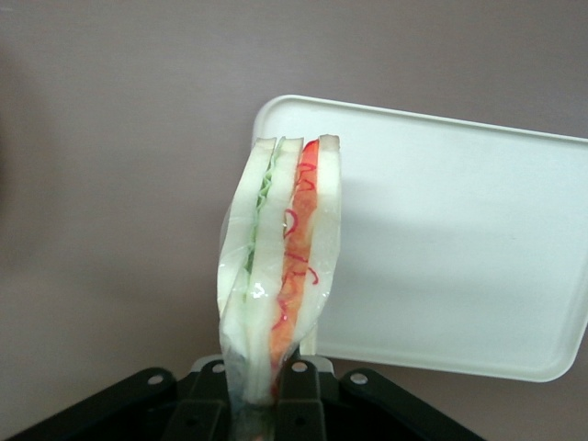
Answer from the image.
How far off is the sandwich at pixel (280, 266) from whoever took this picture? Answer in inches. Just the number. 5.5
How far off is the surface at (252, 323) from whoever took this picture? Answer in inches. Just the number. 5.0
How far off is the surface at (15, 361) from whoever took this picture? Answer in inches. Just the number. 15.9
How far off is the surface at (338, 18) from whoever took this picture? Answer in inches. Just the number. 12.9
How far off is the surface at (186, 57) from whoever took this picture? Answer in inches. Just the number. 13.2
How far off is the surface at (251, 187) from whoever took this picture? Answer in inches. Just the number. 6.8
